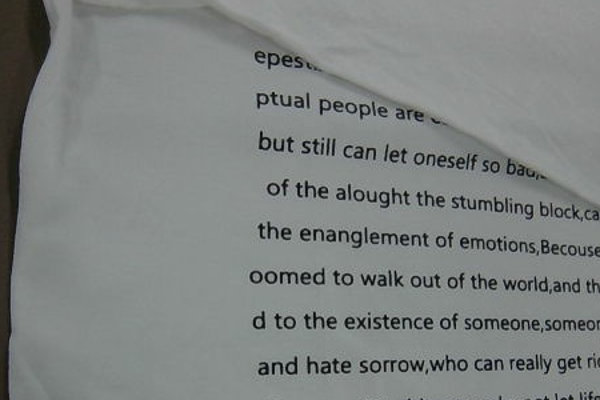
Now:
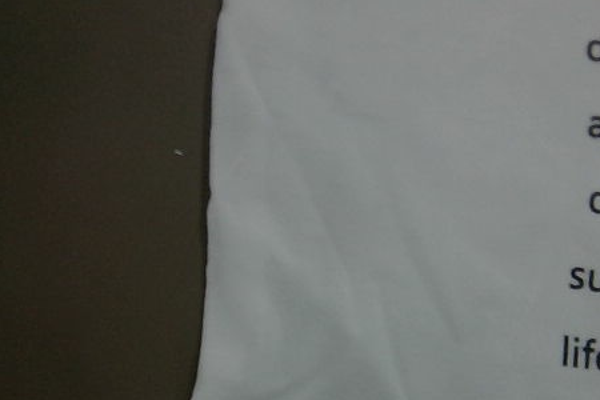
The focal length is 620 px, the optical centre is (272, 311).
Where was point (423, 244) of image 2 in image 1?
out of view
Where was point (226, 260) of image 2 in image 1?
out of view
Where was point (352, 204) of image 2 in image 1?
out of view
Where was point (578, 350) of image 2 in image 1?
out of view
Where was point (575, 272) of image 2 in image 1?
out of view
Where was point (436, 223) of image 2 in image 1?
out of view
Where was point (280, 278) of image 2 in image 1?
out of view
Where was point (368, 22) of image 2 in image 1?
[110, 326]
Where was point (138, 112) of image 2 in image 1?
out of view
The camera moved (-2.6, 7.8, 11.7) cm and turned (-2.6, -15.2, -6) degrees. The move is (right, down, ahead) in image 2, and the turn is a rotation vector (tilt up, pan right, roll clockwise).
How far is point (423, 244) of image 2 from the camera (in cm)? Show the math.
Same point in image 1: out of view, so can't triangulate
Depth: about 19.0 cm
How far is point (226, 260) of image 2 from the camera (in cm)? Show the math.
Same point in image 1: out of view, so can't triangulate
Depth: about 18.3 cm
